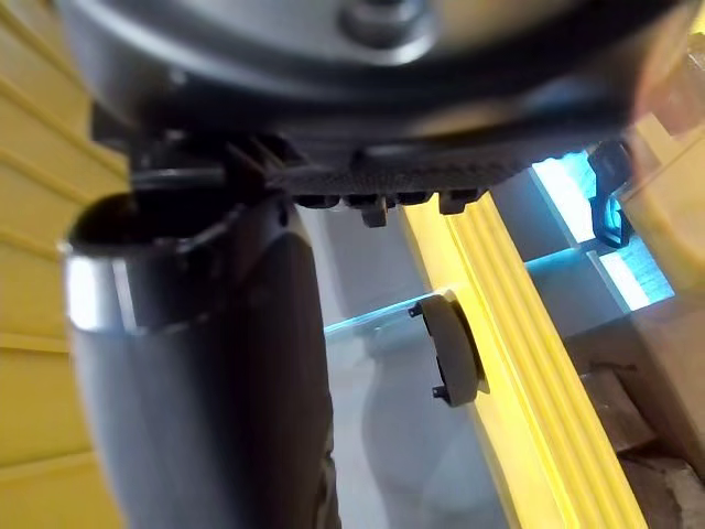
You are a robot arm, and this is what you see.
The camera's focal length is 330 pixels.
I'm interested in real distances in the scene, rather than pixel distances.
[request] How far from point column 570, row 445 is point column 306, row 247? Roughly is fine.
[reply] 0.25 m
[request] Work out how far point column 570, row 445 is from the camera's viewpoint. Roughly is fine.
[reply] 0.23 m
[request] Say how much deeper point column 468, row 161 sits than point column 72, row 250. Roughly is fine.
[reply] 0.02 m
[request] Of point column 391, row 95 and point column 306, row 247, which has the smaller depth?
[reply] Point column 391, row 95
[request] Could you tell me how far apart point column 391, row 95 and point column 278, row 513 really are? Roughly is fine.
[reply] 0.07 m
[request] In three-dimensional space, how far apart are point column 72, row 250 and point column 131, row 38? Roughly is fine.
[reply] 0.03 m
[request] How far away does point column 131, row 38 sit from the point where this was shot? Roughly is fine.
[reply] 0.04 m
